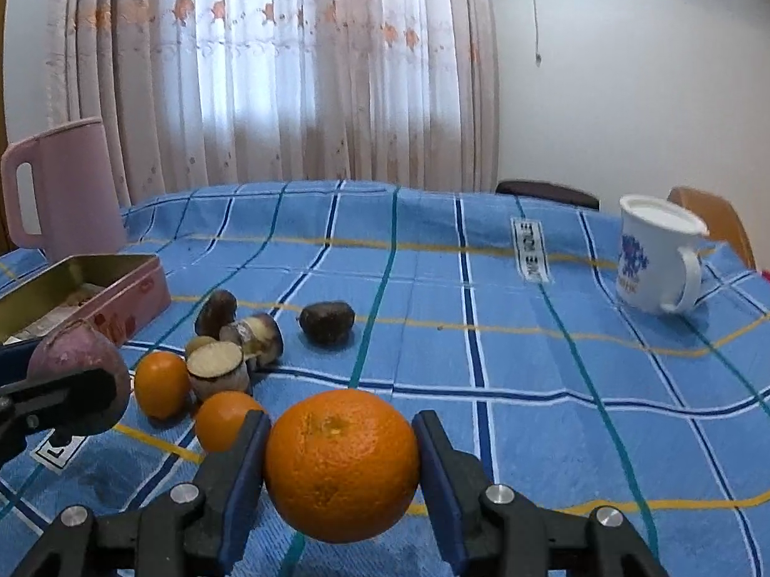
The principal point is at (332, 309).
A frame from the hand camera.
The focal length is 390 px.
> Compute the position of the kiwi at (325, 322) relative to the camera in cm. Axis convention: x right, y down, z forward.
[-0.8, 0.2, 25.9]
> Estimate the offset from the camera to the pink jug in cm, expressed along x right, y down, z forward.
[-38.0, -23.1, 40.6]
